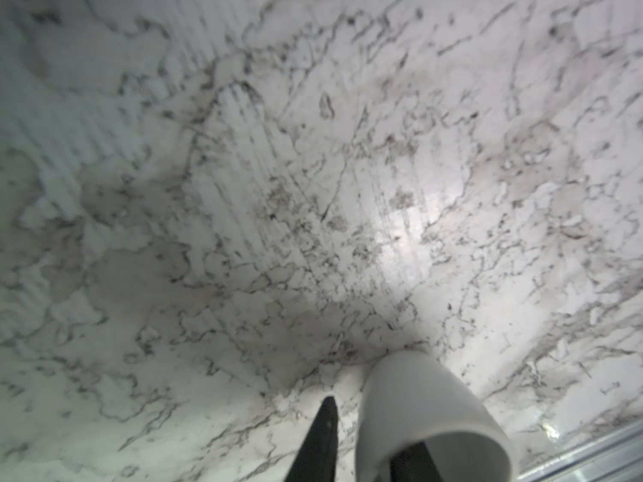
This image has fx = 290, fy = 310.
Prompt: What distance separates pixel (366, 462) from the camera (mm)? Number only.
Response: 68

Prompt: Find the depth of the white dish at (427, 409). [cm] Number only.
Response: 7.1

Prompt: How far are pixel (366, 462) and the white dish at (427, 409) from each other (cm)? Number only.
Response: 2.0

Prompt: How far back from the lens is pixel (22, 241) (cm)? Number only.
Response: 8.0

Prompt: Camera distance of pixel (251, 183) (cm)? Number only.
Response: 7.8

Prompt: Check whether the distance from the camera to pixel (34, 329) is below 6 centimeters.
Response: No

